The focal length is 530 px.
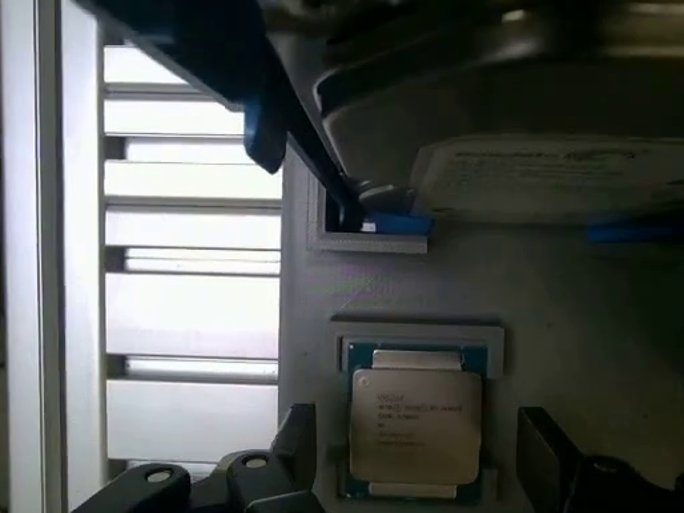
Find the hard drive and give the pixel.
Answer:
[587, 120]

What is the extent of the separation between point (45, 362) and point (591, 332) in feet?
0.645

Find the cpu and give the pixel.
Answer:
(414, 425)

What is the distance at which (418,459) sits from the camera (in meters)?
0.166

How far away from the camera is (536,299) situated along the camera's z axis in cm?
17.3

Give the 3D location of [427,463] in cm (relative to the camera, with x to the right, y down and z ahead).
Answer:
(2.8, 6.7, 16.6)

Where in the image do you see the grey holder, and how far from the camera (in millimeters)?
(491, 335), 165 millimeters

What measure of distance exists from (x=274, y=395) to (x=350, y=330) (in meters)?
0.043

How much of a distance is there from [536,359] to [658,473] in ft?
0.192

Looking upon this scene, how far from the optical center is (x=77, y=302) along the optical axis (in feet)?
0.646

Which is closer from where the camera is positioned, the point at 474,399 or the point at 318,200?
the point at 318,200

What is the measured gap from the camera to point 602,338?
172 mm

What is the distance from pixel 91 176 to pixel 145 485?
0.135 metres

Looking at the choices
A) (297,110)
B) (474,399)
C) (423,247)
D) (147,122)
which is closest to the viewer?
(297,110)

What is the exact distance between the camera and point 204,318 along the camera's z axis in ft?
0.632

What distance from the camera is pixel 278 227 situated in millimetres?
188

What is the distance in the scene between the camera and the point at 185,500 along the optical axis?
9.6cm

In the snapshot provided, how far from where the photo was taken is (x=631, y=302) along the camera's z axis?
0.171m

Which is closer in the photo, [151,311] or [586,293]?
[586,293]

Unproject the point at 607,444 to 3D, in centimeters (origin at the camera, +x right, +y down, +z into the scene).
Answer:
(9.2, 6.5, 17.3)
